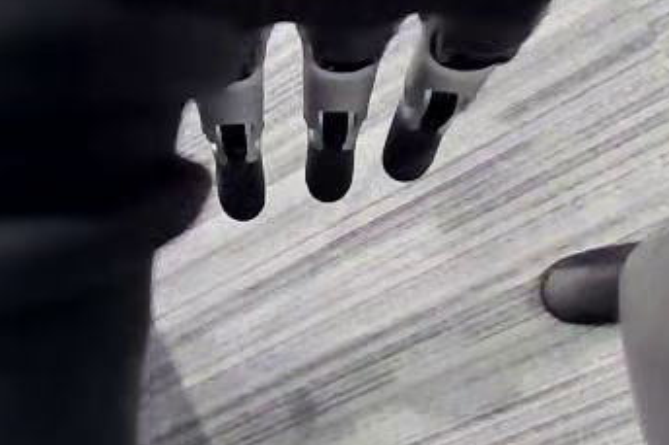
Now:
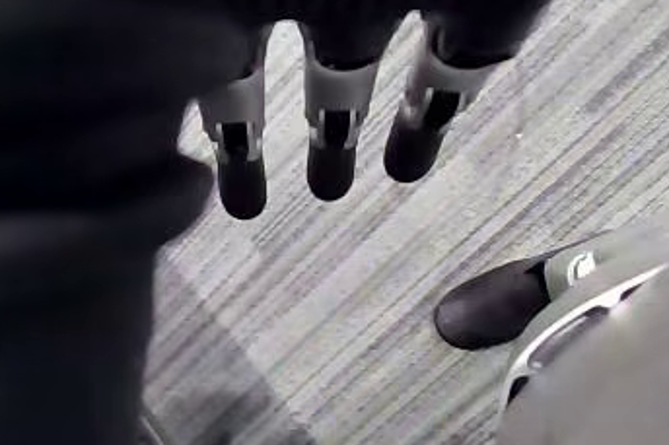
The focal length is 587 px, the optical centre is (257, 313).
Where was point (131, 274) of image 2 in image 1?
on the gripper
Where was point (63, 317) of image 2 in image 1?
on the gripper
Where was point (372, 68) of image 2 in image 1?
on the gripper
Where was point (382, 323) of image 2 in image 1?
[267, 269]
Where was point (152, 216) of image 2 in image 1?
on the gripper
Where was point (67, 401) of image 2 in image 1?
on the gripper
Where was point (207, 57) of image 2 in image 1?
on the gripper
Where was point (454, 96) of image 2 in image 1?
on the gripper
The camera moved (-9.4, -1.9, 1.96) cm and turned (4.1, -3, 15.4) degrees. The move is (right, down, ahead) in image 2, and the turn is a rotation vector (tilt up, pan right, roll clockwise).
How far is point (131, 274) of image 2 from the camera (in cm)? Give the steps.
In image 1: it moves with the camera, so can't triangulate
Estimated depth ≈ 6.4 cm
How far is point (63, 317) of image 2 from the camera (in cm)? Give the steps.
In image 1: it moves with the camera, so can't triangulate
Estimated depth ≈ 6.1 cm
